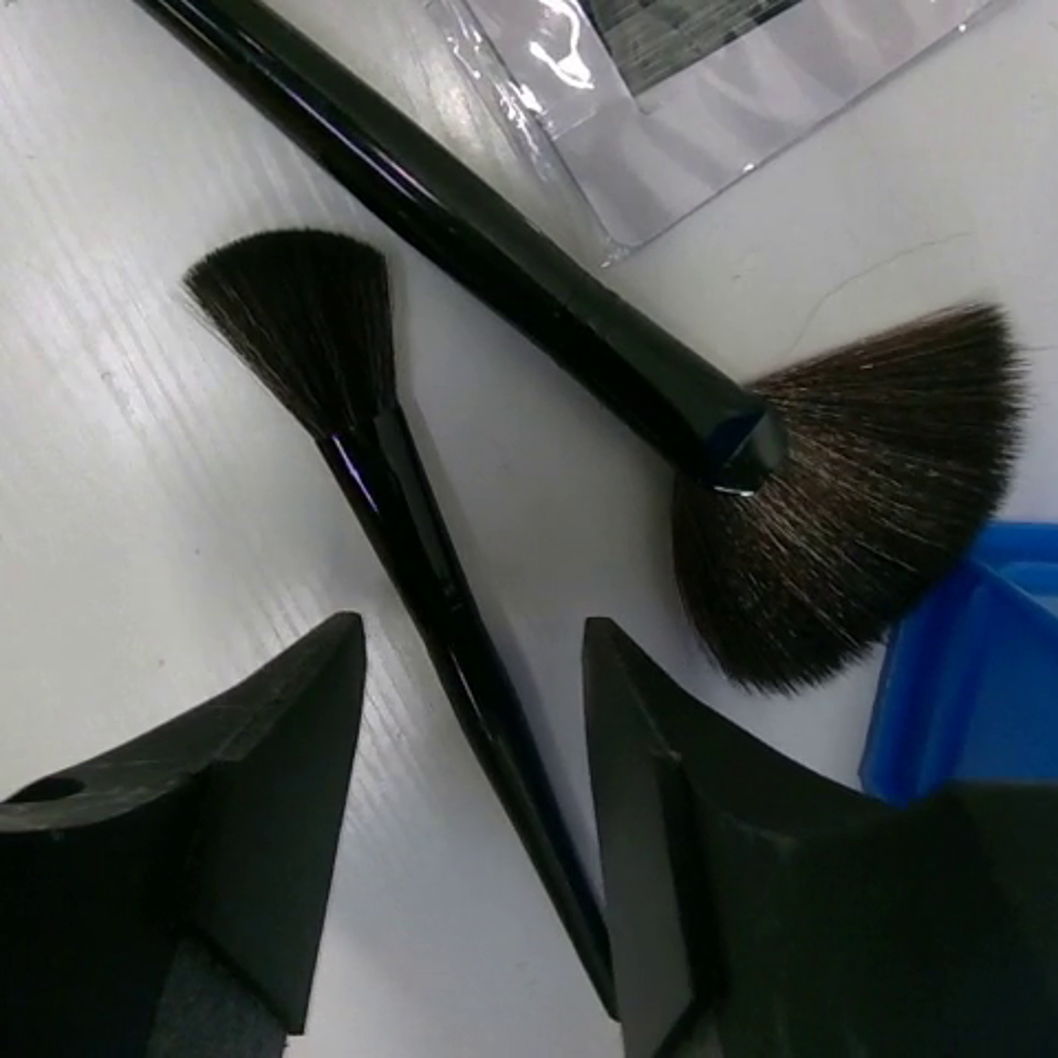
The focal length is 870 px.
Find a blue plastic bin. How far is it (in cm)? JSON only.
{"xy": [1041, 666], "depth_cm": 12.4}
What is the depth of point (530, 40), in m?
0.128
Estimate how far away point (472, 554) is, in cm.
15.6
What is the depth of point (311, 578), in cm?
15.7
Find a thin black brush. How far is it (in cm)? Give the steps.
Pixel: (796, 574)
Edge pixels: (702, 636), (1003, 318)
Size in the image = √((1003 - 702)² + (636 - 318)²) = 438 px
Physical size ≈ 7.4 cm
Distance = focal length · physical size / size in the image = 870 · 7.4 / 438 = 14.7 cm
